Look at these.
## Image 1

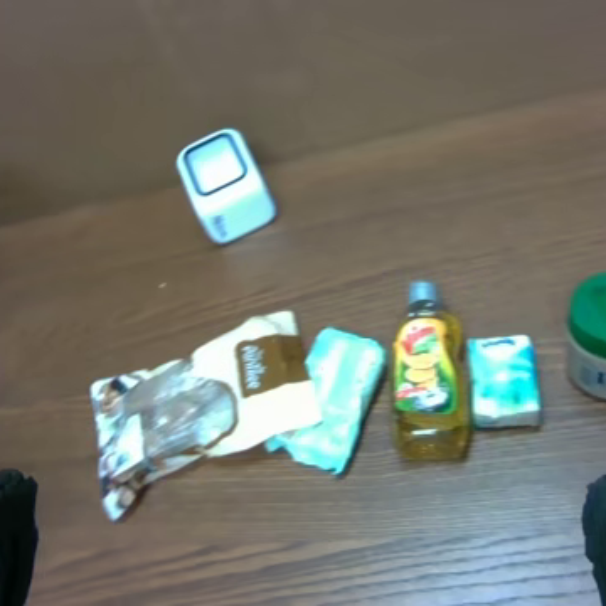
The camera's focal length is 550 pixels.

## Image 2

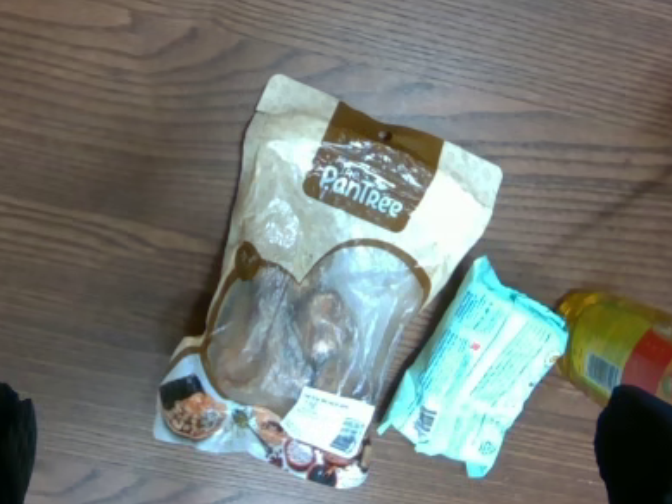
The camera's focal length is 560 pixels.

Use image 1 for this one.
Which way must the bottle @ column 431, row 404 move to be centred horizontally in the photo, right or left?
left
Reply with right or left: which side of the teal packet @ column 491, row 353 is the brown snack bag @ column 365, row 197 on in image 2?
left
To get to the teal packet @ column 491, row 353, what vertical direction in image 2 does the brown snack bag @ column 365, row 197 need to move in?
down
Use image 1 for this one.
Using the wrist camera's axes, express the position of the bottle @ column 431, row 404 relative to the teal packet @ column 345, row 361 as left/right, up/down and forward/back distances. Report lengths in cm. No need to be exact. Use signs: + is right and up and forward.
+6, -3, -7
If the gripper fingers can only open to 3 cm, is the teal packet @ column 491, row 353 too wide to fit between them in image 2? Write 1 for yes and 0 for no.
1
